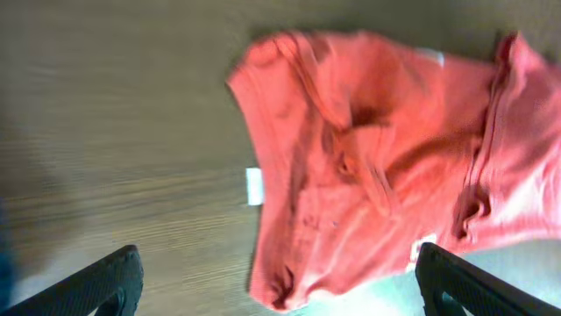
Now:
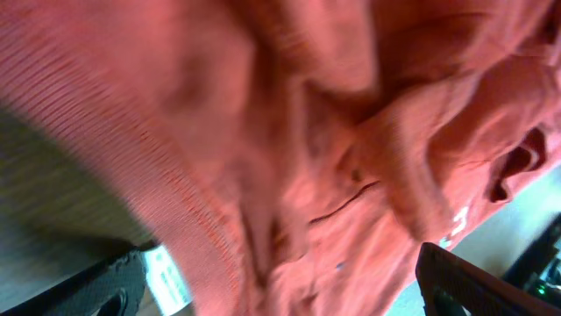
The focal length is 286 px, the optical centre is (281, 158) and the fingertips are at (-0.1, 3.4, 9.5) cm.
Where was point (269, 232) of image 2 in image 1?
[301, 180]
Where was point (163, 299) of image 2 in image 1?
[251, 194]
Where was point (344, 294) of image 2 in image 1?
[335, 243]
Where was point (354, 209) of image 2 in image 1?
[345, 190]
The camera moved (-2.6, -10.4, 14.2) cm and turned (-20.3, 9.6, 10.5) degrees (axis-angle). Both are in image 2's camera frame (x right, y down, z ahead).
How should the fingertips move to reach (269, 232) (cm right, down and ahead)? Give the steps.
In image 1: (301, 180)
Lens distortion: small
Without the rotation = (301, 180) rotated by (20.3, -9.6, -10.5) degrees = (247, 77)
Disparity in y = 77 - 232 = -155 px
Pixels from centre = 77 - 158 = -81 px
Depth = (focal length · move down - pixels from centre · move ahead) / disparity = (286 · (-10.4) - (-81) · 14.2) / (-155) = (-2974.4 - (-1150.2)) / (-155) = -1824.2 / (-155) = 11.8 cm
Right of the camera = (x - centre x) · depth / focal length = (269 - 281) · 11.8 / 286 = -0.5 cm
Down from the camera = (y - centre y) · depth / focal length = (232 - 158) · 11.8 / 286 = 3.1 cm
Offset = (right, down, depth) - fingertips = (-0.5, 3.1, 11.8) - (-0.1, 3.4, 9.5) = (-0.4, -0.3, 2.3) cm
Is that point where the fingertips would close? no
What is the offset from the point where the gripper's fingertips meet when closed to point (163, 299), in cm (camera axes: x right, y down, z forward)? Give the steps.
In image 1: (251, 194)
Lens distortion: small
Without the rotation = (251, 194) rotated by (20.3, -9.6, -10.5) degrees = (198, 101)
Disparity in y = 101 - 299 = -198 px
Pixels from centre = 101 - 158 = -57 px
Depth = (focal length · move down - pixels from centre · move ahead) / disparity = (286 · (-10.4) - (-57) · 14.2) / (-198) = (-2974.4 - (-809.4)) / (-198) = -2165 / (-198) = 10.9 cm
Right of the camera = (x - centre x) · depth / focal length = (163 - 281) · 10.9 / 286 = -4.5 cm
Down from the camera = (y - centre y) · depth / focal length = (299 - 158) · 10.9 / 286 = 5.4 cm
Offset = (right, down, depth) - fingertips = (-4.5, 5.4, 10.9) - (-0.1, 3.4, 9.5) = (-4.4, 2.0, 1.4) cm
Is that point where the fingertips would close? no
